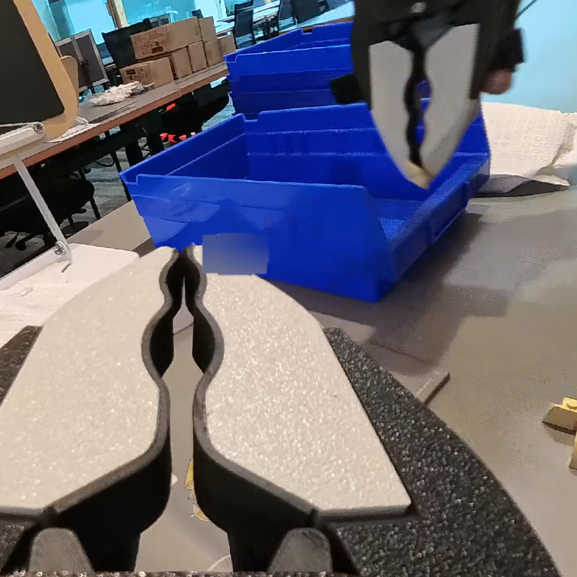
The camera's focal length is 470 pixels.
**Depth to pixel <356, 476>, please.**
In this image, the depth of pixel <356, 476> is roughly 7 cm.

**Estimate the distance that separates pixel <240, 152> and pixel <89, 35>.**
The actual distance between pixel <240, 152> and pixel <89, 35> is close to 271 cm.

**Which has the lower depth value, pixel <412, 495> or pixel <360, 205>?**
Looking at pixel <412, 495> and pixel <360, 205>, what sits nearer the lens is pixel <412, 495>.

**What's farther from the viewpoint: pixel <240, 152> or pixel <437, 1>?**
Depth comparison of pixel <240, 152> and pixel <437, 1>: the farther is pixel <240, 152>.

